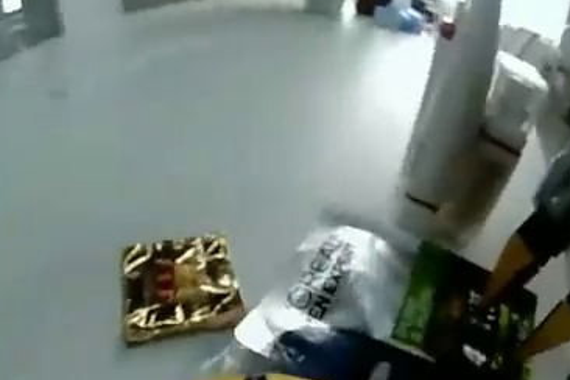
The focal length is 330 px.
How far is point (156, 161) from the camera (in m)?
0.251
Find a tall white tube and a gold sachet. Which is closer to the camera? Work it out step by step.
Tall white tube: at (461, 100), depth ≈ 11.8 cm
Gold sachet: at (176, 285), depth ≈ 17.0 cm
Compare the depths: 11.8 < 17.0
Closer to the camera: tall white tube
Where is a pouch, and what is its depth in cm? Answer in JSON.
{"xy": [422, 343], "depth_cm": 14.0}
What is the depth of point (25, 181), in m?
0.243
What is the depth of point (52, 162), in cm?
26.0
